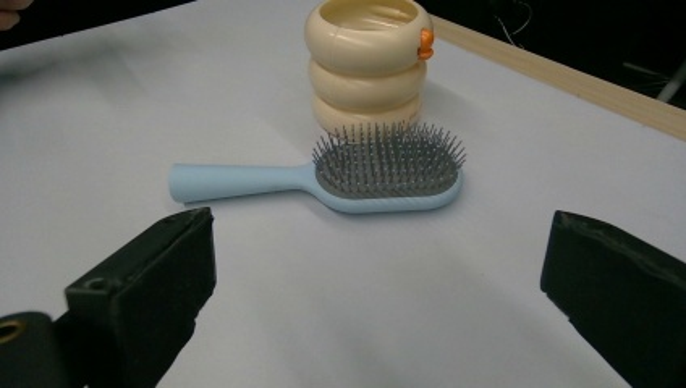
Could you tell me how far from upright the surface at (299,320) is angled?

90°

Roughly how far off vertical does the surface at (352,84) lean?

16°

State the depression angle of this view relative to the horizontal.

48°

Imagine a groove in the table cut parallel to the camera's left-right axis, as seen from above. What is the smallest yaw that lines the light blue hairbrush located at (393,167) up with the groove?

5°

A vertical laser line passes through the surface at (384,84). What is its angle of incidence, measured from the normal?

75°

